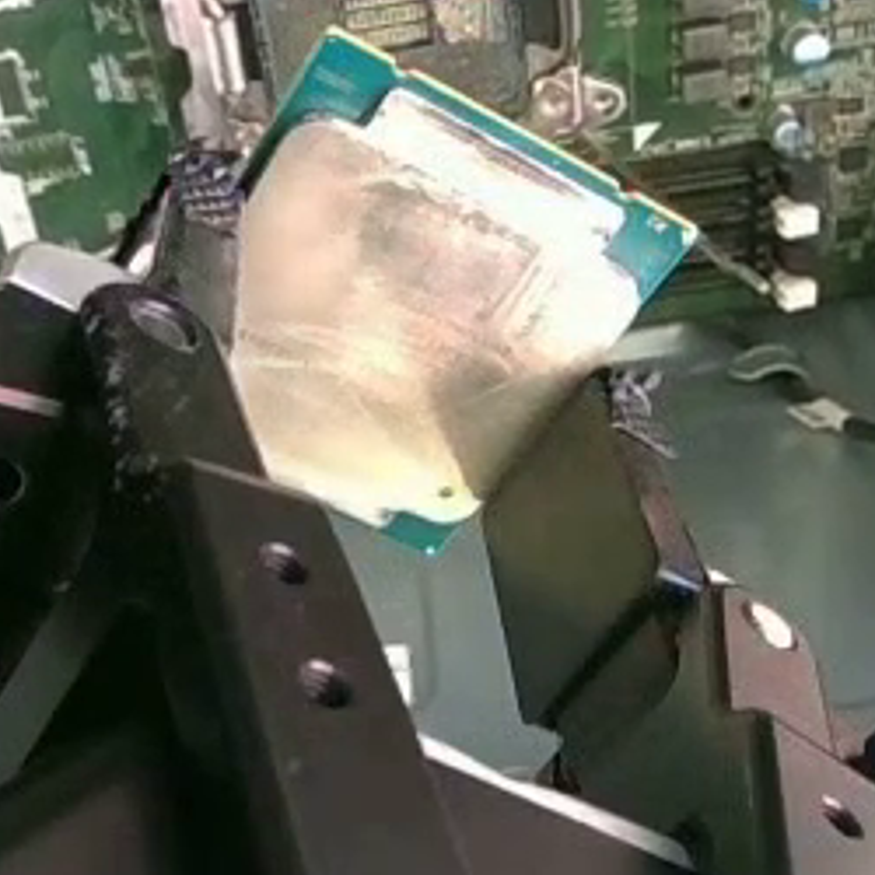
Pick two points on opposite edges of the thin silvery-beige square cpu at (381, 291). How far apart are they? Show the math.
Real size ≈ 4.0 cm
Endpoints: (242, 211), (561, 394)
Apparent size = √((561 - 242)² + (394 - 211)²) = 368 px
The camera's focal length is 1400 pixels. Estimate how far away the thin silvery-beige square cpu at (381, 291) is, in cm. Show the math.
Depth = focal length × real size / apparent size = 1400 × 4.0 / 368 = 15.2 cm
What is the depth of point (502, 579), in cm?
14.9
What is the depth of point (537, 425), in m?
0.154
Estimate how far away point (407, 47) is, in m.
0.311
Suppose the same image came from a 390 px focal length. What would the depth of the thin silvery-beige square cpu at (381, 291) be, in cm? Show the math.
Depth = focal length × real size / apparent size = 390 × 4.0 / 368 = 4.2 cm
